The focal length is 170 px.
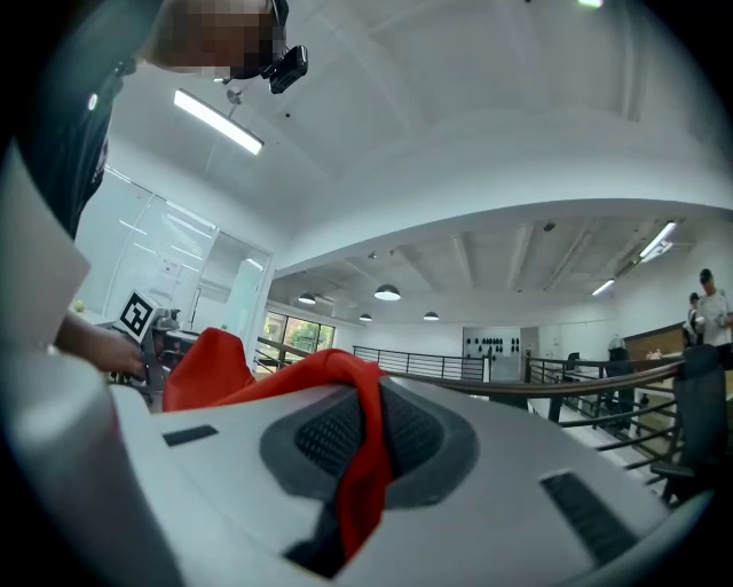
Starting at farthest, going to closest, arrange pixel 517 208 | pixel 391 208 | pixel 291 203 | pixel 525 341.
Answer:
pixel 525 341 → pixel 291 203 → pixel 391 208 → pixel 517 208

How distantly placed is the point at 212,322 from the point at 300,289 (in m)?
4.68

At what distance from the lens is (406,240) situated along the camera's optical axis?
1.72 metres

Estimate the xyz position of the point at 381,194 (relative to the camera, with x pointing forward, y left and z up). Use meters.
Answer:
(1.970, -0.116, 1.192)

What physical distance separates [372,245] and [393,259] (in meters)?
3.49

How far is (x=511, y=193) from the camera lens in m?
1.07

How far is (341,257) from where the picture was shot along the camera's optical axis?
7.410ft

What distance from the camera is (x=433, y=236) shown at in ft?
5.24

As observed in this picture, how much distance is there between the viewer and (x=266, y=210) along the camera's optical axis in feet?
9.18

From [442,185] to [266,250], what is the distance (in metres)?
2.88

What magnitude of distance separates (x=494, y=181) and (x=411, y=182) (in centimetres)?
88.7

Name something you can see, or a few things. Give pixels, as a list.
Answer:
- red cloth (363, 471)

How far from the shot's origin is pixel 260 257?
2.74 metres

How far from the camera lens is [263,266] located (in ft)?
9.12

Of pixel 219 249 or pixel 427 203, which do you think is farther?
pixel 219 249

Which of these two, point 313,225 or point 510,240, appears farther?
point 510,240

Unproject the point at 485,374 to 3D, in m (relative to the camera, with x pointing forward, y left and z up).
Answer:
(5.799, -4.504, -3.354)

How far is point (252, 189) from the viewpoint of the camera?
8.467 ft
